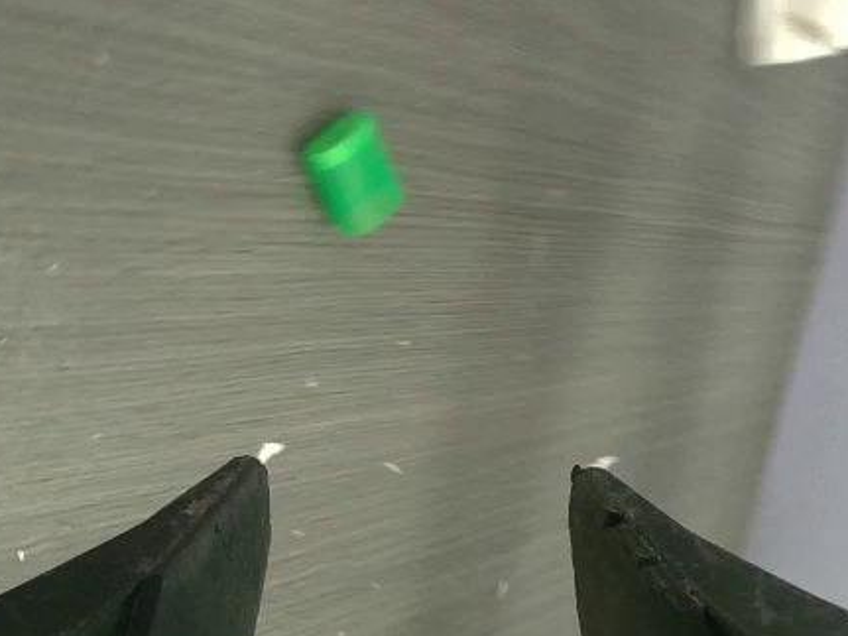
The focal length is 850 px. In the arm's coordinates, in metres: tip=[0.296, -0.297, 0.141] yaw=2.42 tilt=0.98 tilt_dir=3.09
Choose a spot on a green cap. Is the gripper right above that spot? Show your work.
Green cap: pixel (355, 172)
Going straight down, the gripper lands at: (70, 349)
Gap right in the picture ≈ 0.088 m
Gap up in the picture ≈ 0.040 m
Picture right, in the arm's axes = (cos(yaw), sin(yaw)) = (cos(2.42), sin(2.42)) = (-0.751, 0.661)
Picture up, in the arm's axes = (-sin(yaw), cos(yaw)) = (-0.661, -0.751)
Move = gap right × picture right + gap up × picture up = 0.088 × (-0.751, 0.661) + 0.040 × (-0.661, -0.751) = (-0.093, 0.028) m
Target = tip + move = (0.296, -0.297) + (-0.093, 0.028) = (0.203, -0.269) m
Distance to move = √((-0.093)² + 0.028²) = 0.097 m
Lined up (within 0.02 m)? 0.097 ≥ 0.02, so no
